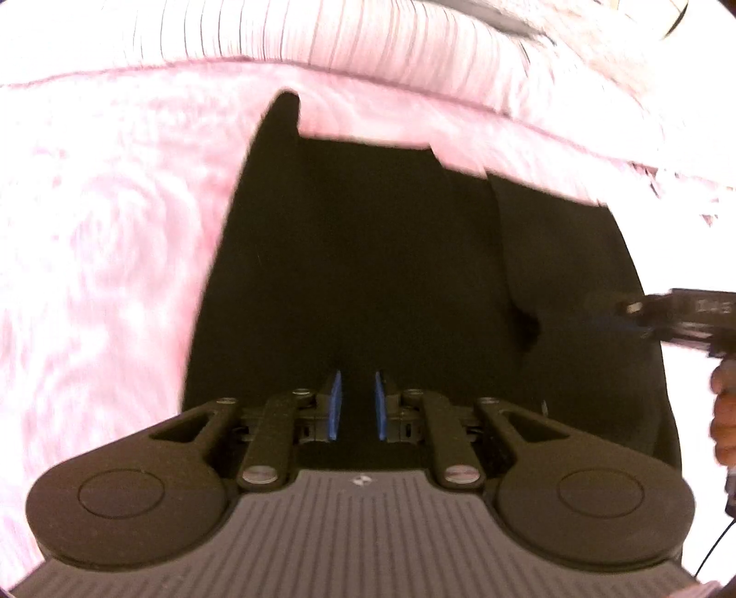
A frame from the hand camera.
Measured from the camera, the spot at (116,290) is 7.7 in away.
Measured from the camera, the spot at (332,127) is 12.5 in away.
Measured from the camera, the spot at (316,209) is 9.3 in away.
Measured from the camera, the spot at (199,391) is 6.4 in away.
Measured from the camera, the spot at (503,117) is 16.8 in away.
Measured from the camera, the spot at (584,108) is 15.6 in away.
